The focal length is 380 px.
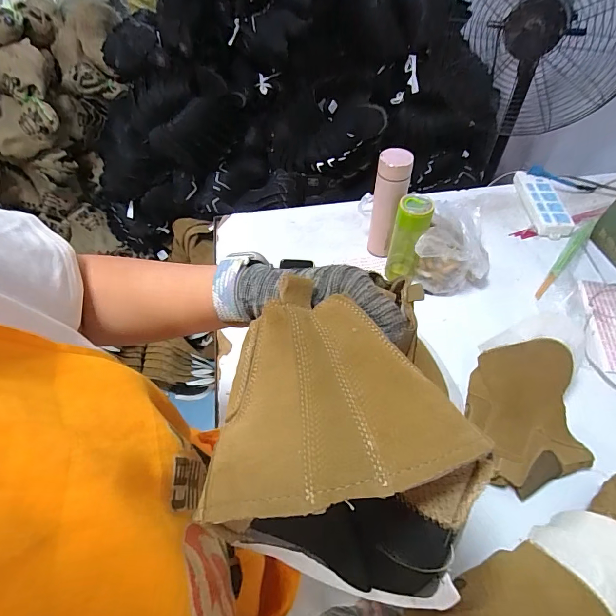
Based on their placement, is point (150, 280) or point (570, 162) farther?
point (570, 162)

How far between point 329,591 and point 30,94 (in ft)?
6.819

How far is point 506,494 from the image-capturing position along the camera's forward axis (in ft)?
1.888

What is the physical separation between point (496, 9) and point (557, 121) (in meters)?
0.391

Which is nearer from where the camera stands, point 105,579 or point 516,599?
point 105,579

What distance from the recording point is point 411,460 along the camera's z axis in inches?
7.89

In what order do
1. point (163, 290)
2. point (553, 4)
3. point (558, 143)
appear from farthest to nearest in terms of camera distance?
1. point (558, 143)
2. point (553, 4)
3. point (163, 290)

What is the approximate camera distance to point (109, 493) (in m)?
0.204

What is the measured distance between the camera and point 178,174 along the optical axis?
169.6 cm

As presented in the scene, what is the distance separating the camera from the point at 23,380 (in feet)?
0.695

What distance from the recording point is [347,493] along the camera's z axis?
196 mm

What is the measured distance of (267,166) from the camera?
1761mm

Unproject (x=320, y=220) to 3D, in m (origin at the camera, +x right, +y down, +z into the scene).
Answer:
(0.032, -0.226, 0.983)

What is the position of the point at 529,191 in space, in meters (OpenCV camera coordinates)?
(0.588, -0.309, 1.020)

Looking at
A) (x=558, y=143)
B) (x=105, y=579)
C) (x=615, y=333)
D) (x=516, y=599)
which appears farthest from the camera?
(x=558, y=143)

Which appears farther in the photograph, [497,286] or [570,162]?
[570,162]

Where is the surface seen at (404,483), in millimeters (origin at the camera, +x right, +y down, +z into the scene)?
(49, 89, 195)

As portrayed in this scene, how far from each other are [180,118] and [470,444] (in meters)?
1.778

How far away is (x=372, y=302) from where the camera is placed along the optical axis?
26.9 cm

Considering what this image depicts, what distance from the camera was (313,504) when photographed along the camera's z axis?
0.644 ft

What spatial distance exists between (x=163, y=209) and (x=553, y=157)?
5.115 feet

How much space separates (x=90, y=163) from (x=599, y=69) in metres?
2.211

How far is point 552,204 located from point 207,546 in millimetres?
1064
